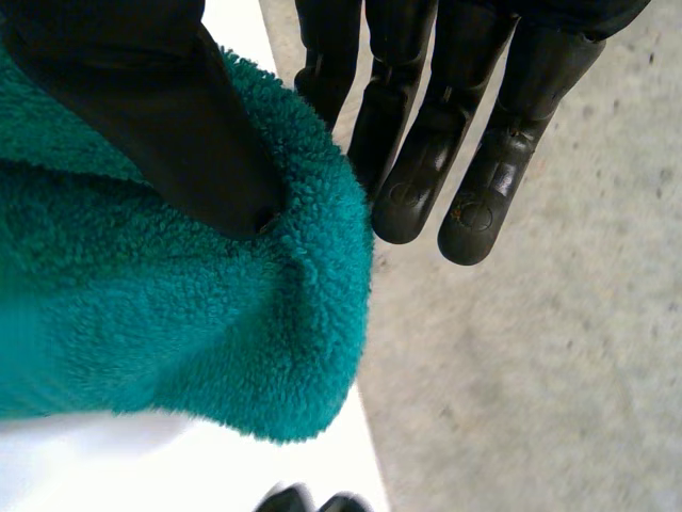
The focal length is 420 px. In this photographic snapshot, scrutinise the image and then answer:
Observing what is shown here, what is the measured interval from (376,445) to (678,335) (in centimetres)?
36.6

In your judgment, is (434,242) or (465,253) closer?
(465,253)

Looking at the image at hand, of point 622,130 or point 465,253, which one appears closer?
point 465,253

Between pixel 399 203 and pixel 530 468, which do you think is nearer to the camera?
pixel 399 203

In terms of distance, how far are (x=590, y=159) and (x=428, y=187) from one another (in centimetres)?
43.3

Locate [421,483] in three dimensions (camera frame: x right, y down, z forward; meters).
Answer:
(0.106, 0.292, 0.527)

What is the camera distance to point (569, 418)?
0.471 m

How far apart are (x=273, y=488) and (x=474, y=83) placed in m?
0.316

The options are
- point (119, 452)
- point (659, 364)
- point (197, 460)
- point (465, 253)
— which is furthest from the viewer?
point (659, 364)

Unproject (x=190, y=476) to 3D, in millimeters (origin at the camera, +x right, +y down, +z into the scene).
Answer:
(-88, 134, 250)

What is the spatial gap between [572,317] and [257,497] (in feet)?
1.252

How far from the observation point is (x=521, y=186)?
1.623 ft

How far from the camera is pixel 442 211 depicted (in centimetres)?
52.6

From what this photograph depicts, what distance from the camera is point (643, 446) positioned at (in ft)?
1.465

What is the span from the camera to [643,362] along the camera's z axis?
448mm

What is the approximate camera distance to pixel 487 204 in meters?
0.122

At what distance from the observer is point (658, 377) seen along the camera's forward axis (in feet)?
1.455

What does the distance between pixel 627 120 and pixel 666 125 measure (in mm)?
37

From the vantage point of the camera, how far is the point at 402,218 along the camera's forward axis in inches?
5.16

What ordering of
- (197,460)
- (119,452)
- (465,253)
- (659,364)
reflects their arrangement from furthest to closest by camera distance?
(659,364) > (197,460) > (119,452) > (465,253)

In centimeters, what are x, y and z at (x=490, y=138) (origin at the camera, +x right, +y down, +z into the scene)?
(4.7, -3.5, 12.7)

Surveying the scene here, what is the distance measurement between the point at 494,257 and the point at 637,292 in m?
0.151

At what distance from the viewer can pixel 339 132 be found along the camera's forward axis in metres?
0.579
